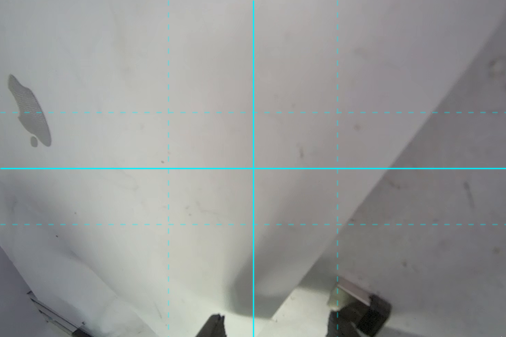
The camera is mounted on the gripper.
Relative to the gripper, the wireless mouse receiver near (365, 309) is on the right.
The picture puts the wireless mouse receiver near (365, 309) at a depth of 8.5 centimeters.
